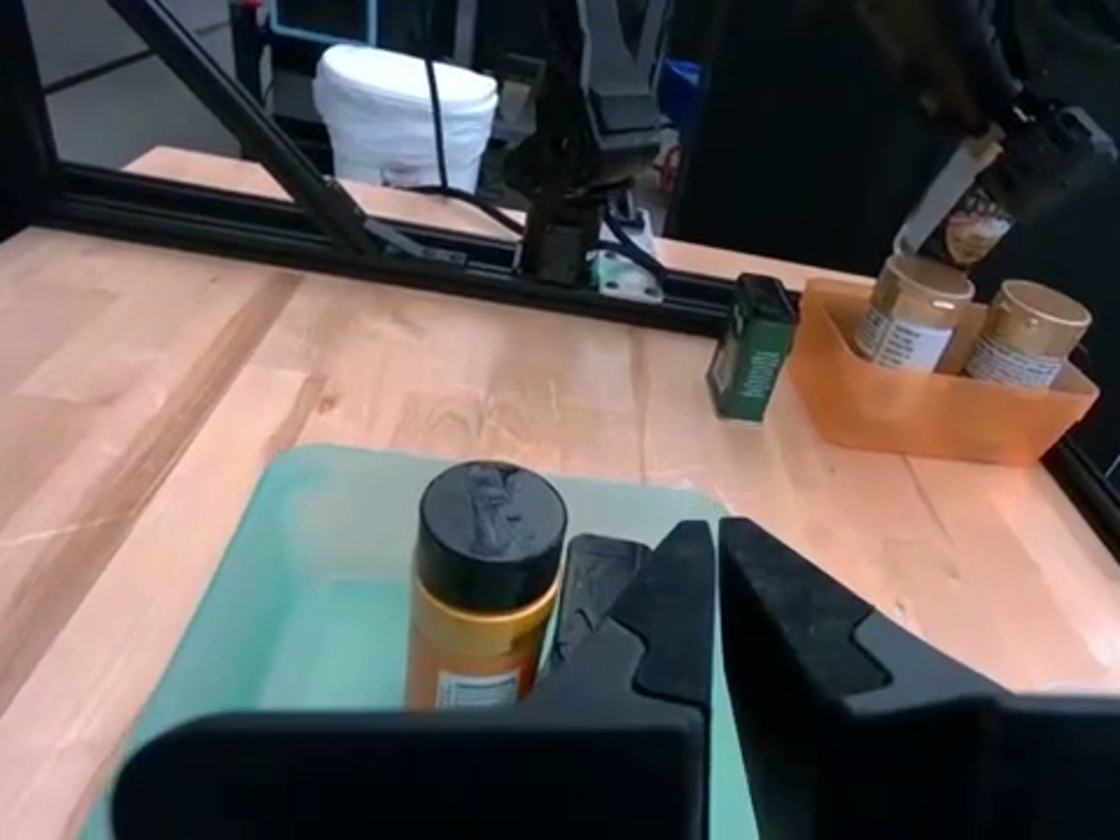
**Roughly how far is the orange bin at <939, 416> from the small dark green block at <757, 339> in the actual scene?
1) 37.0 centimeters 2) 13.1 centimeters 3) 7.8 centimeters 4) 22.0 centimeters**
2

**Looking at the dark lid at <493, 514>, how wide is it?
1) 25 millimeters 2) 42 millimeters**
2

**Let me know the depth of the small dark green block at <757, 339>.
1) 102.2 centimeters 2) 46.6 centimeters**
2

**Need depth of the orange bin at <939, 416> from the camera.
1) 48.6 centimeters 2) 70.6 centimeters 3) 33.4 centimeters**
1

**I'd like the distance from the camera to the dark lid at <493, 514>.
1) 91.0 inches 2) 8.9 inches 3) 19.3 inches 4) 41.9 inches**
2

